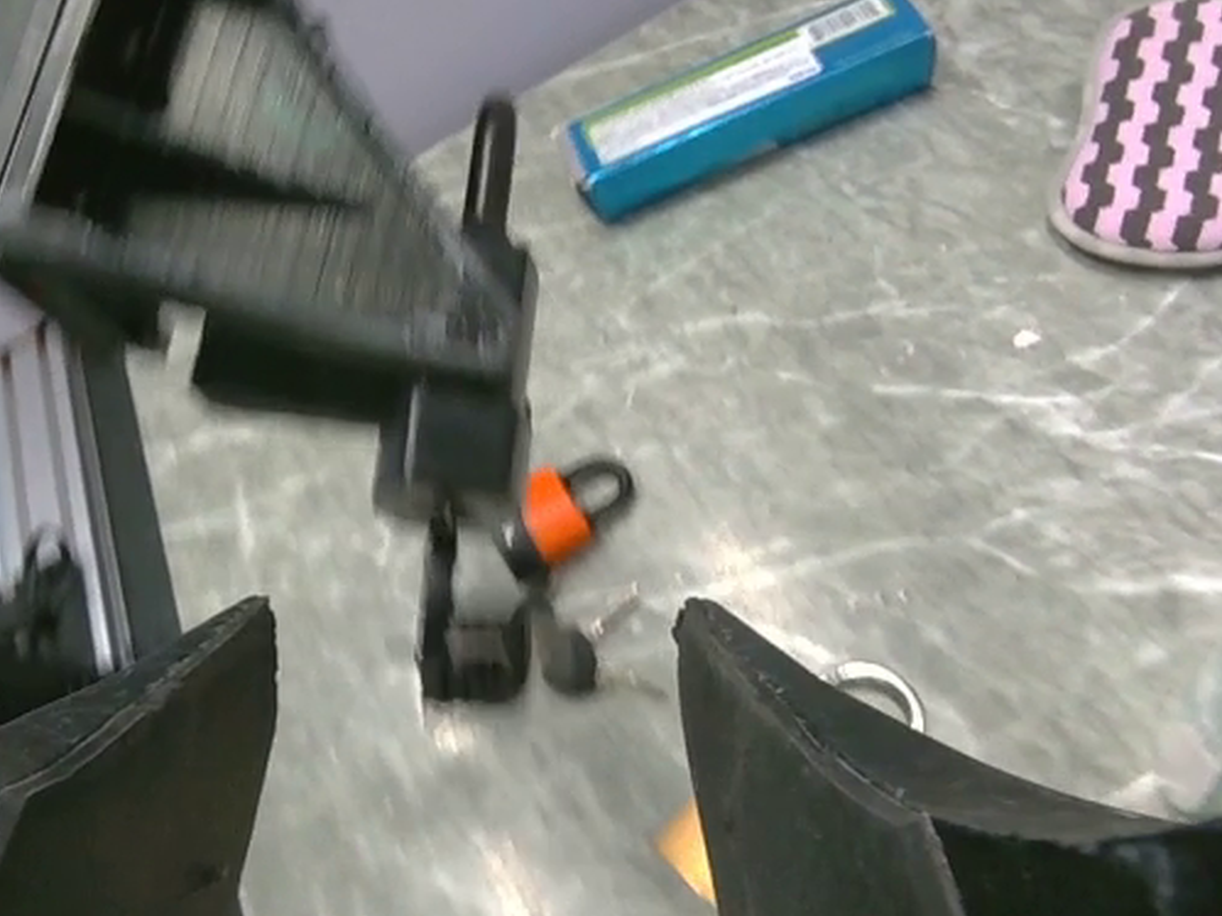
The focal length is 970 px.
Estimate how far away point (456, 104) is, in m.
0.634
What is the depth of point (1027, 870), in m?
0.047
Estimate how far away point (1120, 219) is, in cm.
42.1
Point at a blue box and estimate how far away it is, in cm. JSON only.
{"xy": [860, 55], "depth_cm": 48.8}
